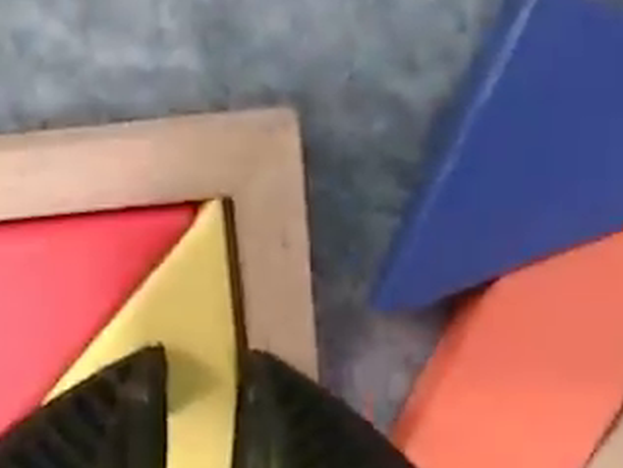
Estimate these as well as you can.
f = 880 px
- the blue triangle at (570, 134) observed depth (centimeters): 11.3
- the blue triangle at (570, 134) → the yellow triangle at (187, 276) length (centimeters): 5.2
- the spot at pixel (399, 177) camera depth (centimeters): 12.2
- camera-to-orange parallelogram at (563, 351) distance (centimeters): 12.5
